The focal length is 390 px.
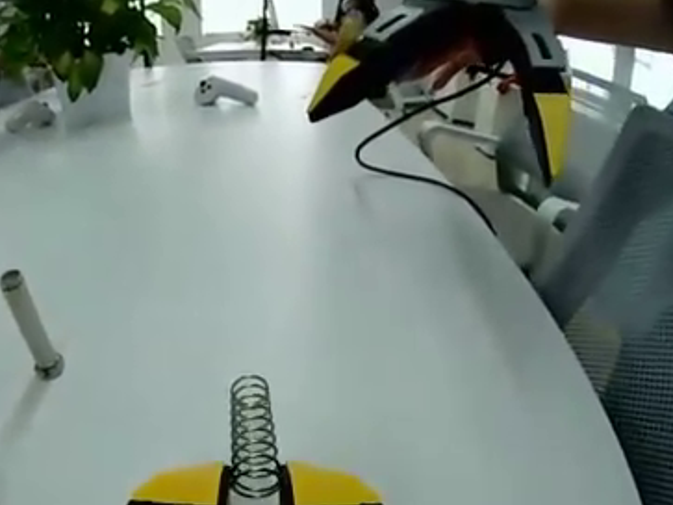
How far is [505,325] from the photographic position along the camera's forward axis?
22.4 cm

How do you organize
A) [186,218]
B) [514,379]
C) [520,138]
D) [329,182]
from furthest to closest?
[520,138] → [329,182] → [186,218] → [514,379]

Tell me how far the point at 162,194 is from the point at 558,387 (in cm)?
34.4

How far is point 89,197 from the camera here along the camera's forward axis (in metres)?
0.319

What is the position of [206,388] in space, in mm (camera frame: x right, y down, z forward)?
(-57, 61, 161)

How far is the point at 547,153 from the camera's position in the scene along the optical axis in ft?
0.548

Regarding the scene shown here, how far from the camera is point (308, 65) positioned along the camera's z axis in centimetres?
150.0

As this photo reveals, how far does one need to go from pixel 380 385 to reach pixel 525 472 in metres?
0.082

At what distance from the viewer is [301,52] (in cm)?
280.1

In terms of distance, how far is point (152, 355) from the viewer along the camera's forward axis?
0.172 meters

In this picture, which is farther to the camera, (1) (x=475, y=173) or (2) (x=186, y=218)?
(1) (x=475, y=173)

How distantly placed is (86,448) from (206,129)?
49.9cm

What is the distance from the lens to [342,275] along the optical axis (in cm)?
24.8

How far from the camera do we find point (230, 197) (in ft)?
1.092

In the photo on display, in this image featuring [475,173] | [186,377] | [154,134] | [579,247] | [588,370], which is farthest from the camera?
[475,173]

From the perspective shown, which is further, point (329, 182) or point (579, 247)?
point (329, 182)

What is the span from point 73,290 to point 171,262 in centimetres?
6.8

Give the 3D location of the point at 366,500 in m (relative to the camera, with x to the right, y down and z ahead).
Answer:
(0.009, 0.056, 0.077)

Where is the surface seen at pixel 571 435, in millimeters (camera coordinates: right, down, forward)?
(125, 86, 157)

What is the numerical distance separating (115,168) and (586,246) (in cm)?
46.3

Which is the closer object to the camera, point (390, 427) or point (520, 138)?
point (390, 427)

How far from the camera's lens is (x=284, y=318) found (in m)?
0.209

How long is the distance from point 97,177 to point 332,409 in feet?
1.179
